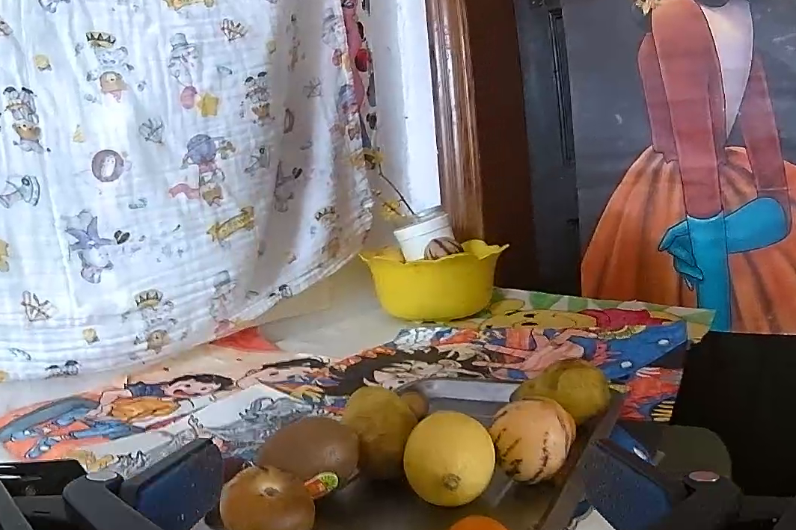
(1) Measuring horizontal pixel position from the image's left edge, is the kiwi nearer to that edge than the lemon?
Solution: Yes.
(2) Which of the two gets the smaller horizontal pixel coordinate, the lemon or the kiwi?
Solution: The kiwi.
